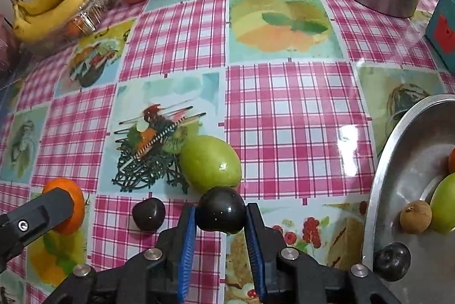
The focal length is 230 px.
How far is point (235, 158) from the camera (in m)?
0.156
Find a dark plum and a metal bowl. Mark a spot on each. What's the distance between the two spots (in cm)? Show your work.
Dark plum: pixel (221, 210), depth ≈ 11.0 cm
Metal bowl: pixel (405, 132), depth ≈ 12.9 cm
Gap across the image ≈ 14.0 cm
Depth gap = 12.9 − 11.0 = 1.9 cm
Distance = √(gap across the image² + depth gap²) = √(14.0² + 1.9²) = 14.1 cm
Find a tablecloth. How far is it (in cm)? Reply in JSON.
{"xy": [295, 102], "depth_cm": 18.9}
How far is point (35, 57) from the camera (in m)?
0.345
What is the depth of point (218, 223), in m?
0.110
